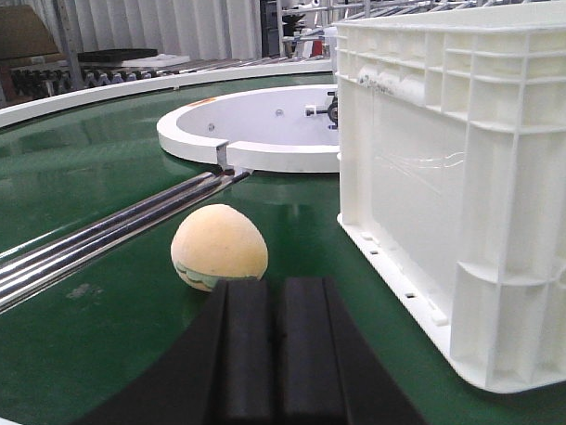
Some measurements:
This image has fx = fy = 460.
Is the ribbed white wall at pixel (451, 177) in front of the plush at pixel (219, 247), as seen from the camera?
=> yes
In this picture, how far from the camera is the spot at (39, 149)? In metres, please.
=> 0.984m
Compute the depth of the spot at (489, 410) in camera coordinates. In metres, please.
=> 0.290m
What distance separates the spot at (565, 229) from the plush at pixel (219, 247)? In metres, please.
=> 0.247m
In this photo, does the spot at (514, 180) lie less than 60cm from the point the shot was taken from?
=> yes
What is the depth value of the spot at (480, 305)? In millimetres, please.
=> 293mm
